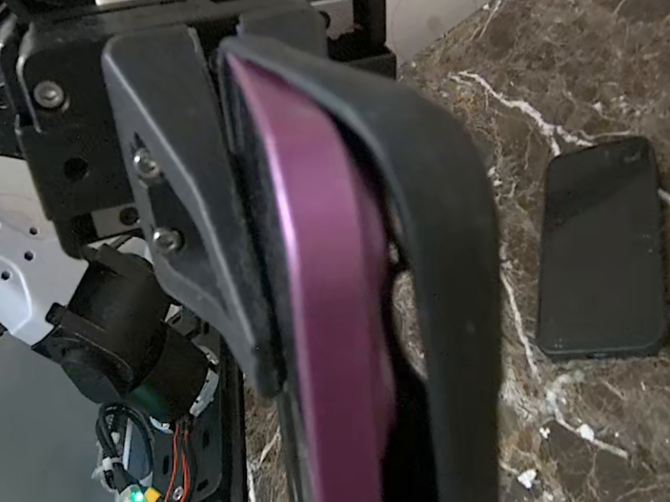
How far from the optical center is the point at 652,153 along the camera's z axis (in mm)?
412

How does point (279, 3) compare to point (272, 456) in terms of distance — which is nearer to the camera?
point (279, 3)

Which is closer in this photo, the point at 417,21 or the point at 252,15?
the point at 252,15

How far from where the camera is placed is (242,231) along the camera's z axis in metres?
0.121

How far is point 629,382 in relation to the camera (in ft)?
1.156

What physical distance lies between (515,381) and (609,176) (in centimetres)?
14.3

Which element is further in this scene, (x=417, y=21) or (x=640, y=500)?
(x=417, y=21)

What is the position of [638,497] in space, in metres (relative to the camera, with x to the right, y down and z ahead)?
(0.148, 0.111, 0.321)

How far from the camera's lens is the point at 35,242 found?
17.89 inches

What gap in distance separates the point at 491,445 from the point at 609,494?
0.301m

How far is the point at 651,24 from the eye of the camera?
0.491 metres

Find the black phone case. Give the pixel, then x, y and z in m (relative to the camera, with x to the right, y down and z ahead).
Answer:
(603, 252), at (0.167, 0.000, 0.394)

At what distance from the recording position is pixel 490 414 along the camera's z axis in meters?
0.069

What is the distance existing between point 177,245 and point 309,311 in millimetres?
109

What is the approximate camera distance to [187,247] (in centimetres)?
16.4

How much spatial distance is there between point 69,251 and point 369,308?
0.494ft

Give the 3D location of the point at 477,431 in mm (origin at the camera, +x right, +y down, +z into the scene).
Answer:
(15, 17, 69)

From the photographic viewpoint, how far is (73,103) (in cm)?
15.9
